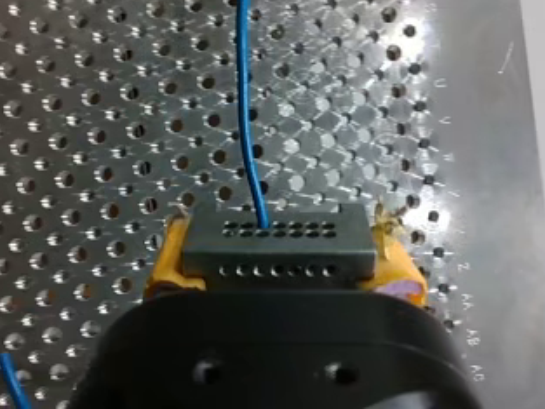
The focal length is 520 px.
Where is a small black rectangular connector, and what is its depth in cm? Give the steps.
Location: (312, 253)
Endpoints: (182, 253), (374, 244)
Span in the image = √((374 − 182)² + (253 − 244)²) = 192 px
Real span ≈ 4.2 cm
Distance from the camera = focal length × real span ÷ span in the image = 520 × 4.2 ÷ 192 = 11.4 cm
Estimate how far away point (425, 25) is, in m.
0.281
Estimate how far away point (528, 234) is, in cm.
28.8
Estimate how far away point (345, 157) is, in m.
0.282
